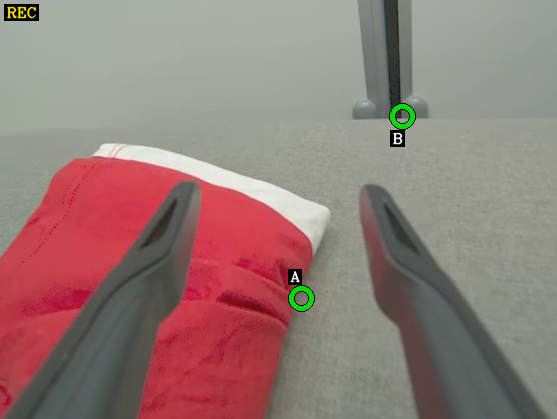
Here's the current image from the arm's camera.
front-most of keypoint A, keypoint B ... Keypoint A
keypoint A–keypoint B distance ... 50.8 cm
